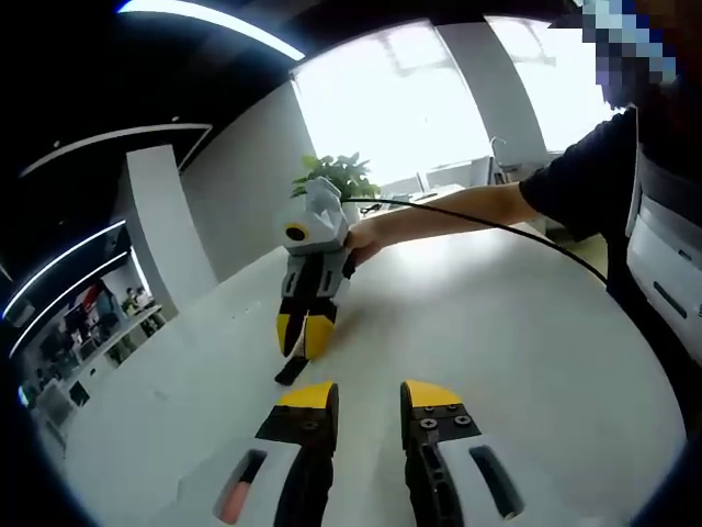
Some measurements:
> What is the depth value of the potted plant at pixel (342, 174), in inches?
about 34.3 in
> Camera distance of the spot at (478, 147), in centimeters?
about 177.8 cm
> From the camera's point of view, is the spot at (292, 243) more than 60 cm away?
no
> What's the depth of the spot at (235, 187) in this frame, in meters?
about 2.426 m
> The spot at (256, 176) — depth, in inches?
about 91.2 in
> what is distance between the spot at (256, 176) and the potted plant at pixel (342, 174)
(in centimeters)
about 198.8 cm
